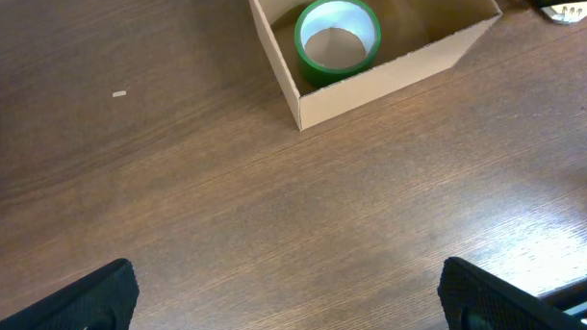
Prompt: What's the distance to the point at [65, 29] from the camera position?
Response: 40.1 centimetres

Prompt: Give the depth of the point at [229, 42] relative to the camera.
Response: 38.5 centimetres

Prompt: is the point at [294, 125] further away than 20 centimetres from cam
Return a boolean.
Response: true

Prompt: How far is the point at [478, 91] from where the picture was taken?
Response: 35.8 centimetres

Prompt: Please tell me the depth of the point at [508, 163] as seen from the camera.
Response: 34.4 centimetres

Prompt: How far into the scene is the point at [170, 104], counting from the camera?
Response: 37.7 centimetres

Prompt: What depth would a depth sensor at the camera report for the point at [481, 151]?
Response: 34.8 centimetres

